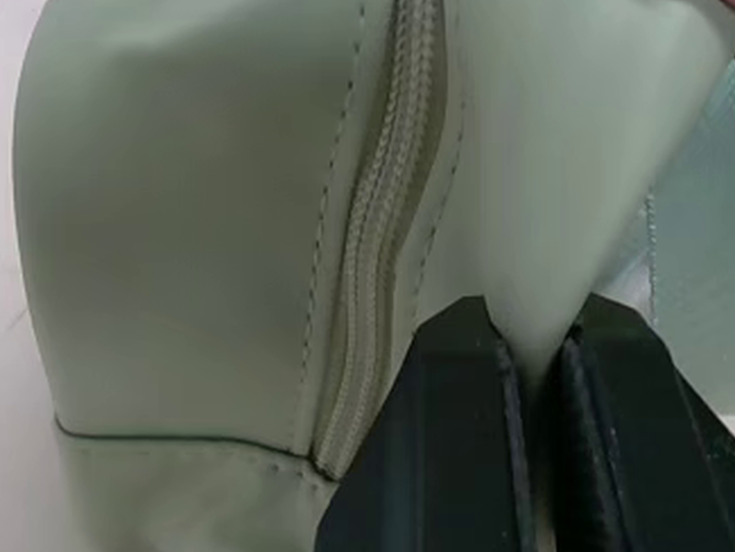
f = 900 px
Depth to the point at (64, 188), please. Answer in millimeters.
115 millimeters
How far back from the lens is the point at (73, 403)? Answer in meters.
0.139 meters
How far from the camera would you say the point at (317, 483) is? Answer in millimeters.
133 millimeters
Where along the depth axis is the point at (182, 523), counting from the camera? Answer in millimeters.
151 millimeters
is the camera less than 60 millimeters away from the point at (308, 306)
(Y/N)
N
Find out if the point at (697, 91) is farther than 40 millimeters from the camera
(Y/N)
Y
